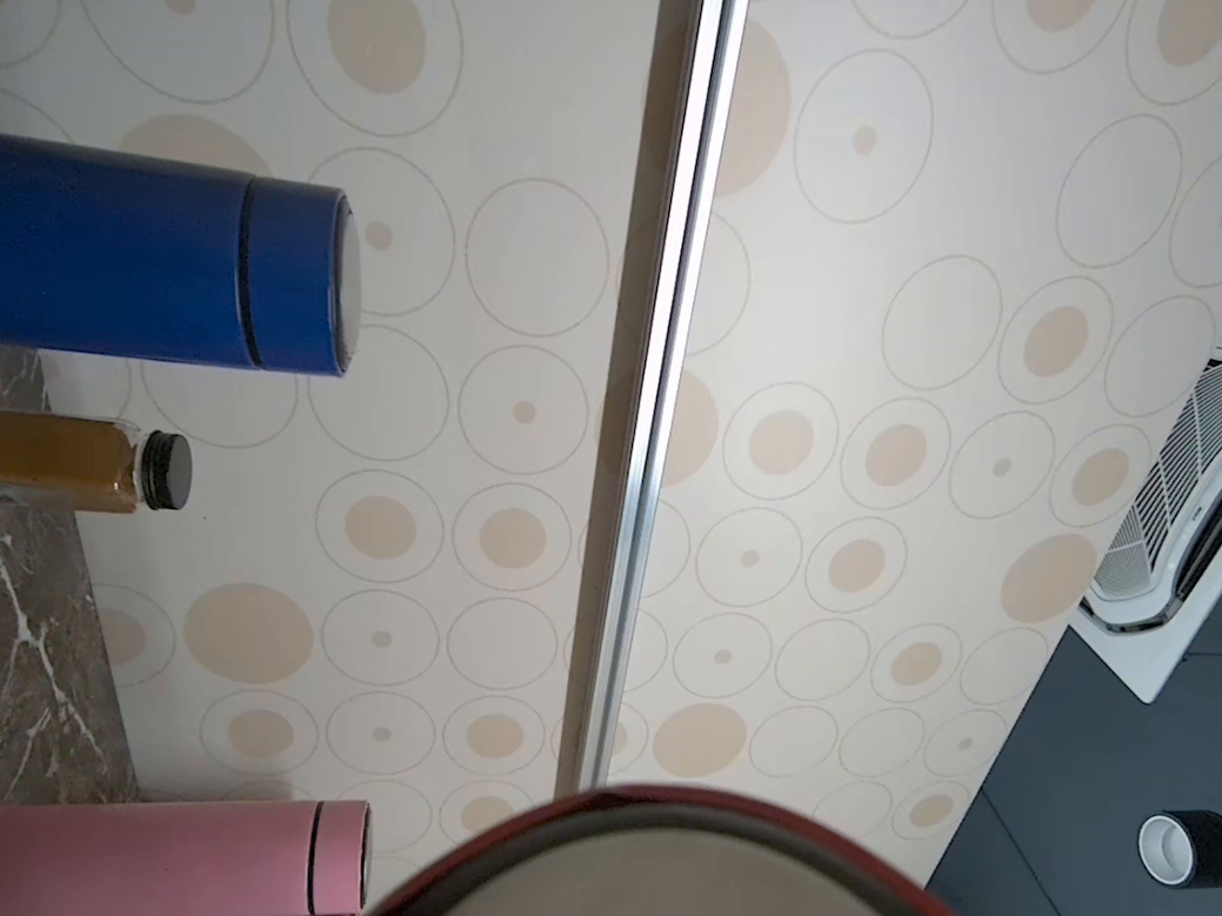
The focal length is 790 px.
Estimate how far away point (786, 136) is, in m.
0.565
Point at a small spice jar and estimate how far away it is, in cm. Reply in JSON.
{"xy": [27, 456], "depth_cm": 43.0}
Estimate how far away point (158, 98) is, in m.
0.490
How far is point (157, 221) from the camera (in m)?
0.257
